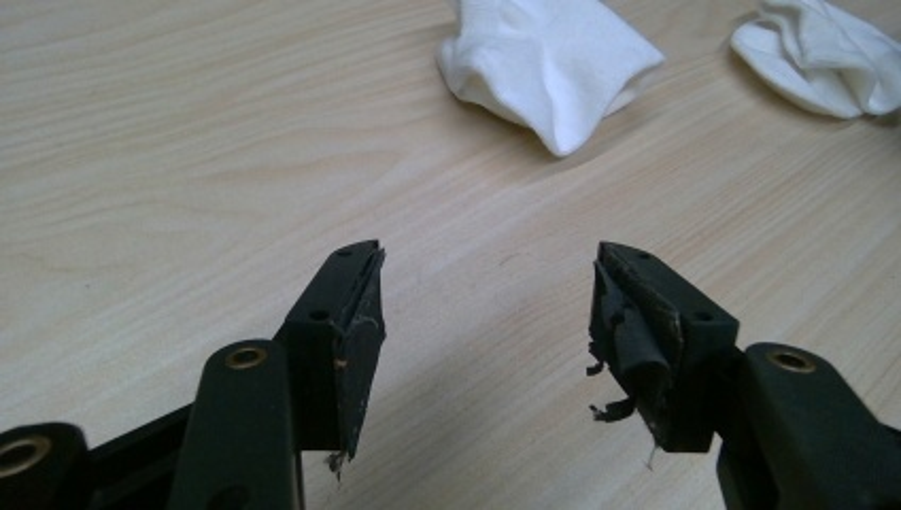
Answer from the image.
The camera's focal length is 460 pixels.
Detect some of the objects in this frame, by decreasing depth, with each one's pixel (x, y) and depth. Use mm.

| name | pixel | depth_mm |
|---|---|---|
| white cloth | [827, 60] | 240 |
| white cloth | [555, 69] | 192 |

